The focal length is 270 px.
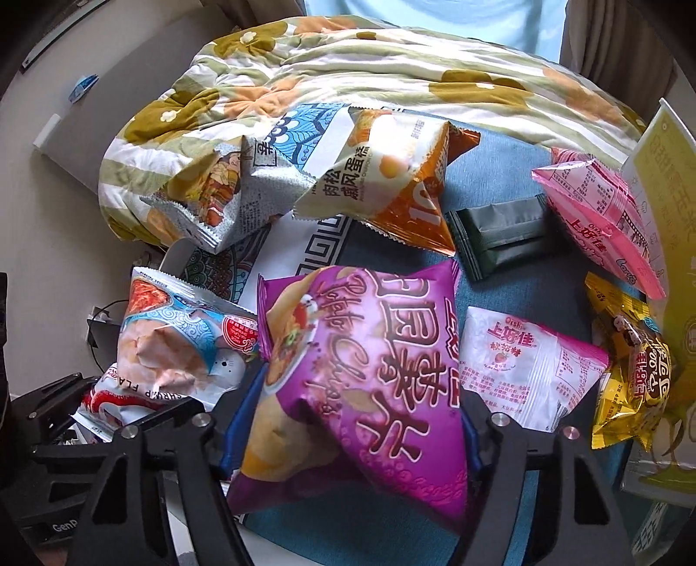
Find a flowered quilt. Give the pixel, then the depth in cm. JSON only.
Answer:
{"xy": [392, 70], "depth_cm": 51.5}

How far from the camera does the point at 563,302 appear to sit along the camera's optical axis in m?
0.138

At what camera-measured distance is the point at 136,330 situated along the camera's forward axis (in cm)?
9.9

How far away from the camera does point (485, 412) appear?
0.077 m

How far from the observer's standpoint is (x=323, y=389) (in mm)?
68

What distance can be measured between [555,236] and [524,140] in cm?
38.4

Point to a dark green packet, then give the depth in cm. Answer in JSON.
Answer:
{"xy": [500, 235], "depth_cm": 14.9}

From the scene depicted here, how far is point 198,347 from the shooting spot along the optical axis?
11.5 centimetres

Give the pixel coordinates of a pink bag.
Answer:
(605,213)

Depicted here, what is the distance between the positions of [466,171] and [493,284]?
0.317 ft

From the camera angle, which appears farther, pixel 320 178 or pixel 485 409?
pixel 320 178

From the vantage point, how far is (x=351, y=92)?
503 millimetres

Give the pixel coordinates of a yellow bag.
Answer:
[631, 375]

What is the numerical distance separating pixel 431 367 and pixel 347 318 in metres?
0.031

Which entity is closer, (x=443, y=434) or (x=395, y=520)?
(x=443, y=434)

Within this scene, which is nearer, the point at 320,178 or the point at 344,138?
the point at 320,178

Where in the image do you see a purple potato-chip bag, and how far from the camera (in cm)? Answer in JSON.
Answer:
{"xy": [361, 375], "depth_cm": 7.1}

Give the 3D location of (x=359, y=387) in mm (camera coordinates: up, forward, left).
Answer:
(-24, 69, -3)

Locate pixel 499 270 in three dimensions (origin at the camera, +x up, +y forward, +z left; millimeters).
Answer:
(17, 150, -95)

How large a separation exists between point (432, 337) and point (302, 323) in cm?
4.3

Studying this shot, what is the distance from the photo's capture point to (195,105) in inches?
21.38

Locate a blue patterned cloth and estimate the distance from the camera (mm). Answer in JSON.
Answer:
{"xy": [500, 283], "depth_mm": 151}

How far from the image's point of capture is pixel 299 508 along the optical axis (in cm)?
13.0
